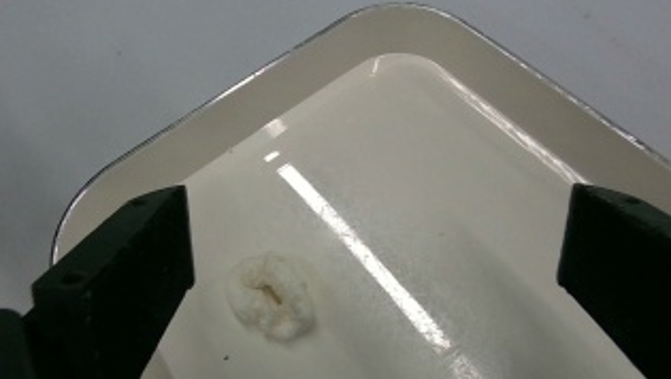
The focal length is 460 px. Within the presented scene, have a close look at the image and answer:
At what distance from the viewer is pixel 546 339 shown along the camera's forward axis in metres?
0.12

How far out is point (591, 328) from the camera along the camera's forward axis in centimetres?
12.0

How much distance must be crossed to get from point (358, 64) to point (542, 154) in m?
0.07

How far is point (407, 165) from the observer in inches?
5.91

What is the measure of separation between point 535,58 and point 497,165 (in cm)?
5.1

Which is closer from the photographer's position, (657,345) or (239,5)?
(657,345)

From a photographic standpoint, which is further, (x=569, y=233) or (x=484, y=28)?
(x=484, y=28)

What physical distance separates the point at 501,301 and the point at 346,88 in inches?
3.57

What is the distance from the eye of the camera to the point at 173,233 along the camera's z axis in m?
0.09

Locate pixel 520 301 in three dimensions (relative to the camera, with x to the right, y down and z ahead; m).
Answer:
(0.050, 0.030, 0.125)

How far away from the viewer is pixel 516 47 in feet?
0.56

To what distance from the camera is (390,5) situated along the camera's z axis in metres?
0.16

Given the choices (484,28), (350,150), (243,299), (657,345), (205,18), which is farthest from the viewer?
(205,18)

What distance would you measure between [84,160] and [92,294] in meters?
0.13

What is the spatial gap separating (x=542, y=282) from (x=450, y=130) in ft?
0.18

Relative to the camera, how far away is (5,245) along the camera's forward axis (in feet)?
0.52

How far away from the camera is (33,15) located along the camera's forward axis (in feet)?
0.72

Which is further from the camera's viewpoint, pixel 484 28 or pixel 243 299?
pixel 484 28

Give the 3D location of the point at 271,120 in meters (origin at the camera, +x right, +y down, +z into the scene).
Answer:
(-0.023, -0.025, 0.166)

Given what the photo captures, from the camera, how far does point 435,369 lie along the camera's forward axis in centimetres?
11.9

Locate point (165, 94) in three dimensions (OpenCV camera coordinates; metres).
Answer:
(-0.068, -0.038, 0.183)

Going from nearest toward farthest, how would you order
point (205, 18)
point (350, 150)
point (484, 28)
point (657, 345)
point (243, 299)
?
point (657, 345), point (243, 299), point (350, 150), point (484, 28), point (205, 18)

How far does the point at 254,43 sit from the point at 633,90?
0.14m
